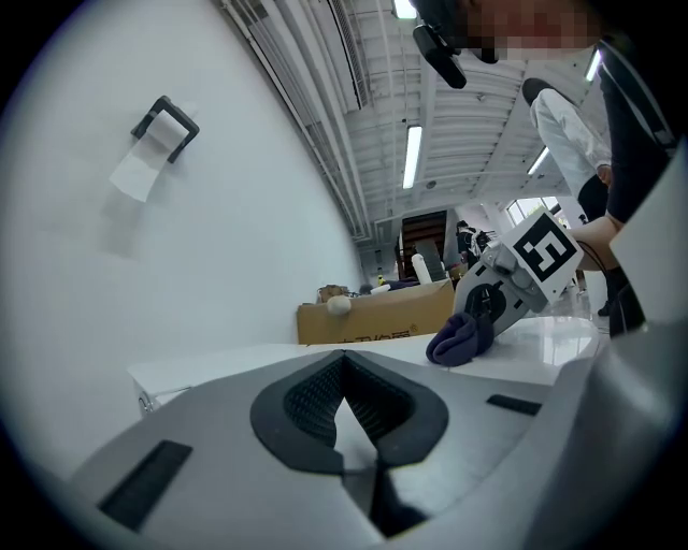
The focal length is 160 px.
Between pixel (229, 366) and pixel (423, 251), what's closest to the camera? Pixel (229, 366), I think.
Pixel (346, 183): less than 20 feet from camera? yes
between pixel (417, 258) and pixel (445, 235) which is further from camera Probably pixel (445, 235).
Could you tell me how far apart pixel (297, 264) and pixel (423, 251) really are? That's roughly 8.3 feet.
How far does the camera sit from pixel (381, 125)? 5.0 feet, roughly.
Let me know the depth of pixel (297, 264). 3.2 feet from the camera.
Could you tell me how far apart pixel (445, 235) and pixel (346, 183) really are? About 7.8 feet apart.
